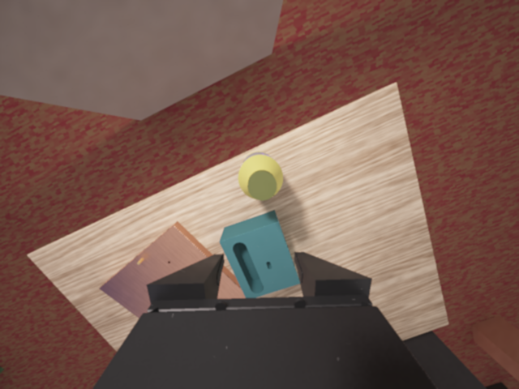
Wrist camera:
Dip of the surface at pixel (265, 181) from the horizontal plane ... 0°
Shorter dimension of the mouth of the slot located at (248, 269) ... 0.02 meters
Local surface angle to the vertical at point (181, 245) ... 90°
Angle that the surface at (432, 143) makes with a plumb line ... 90°
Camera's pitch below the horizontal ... 74°
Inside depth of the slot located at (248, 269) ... 0.03 meters
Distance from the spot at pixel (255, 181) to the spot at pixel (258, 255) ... 0.16 meters
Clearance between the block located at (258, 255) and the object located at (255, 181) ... 0.05 meters
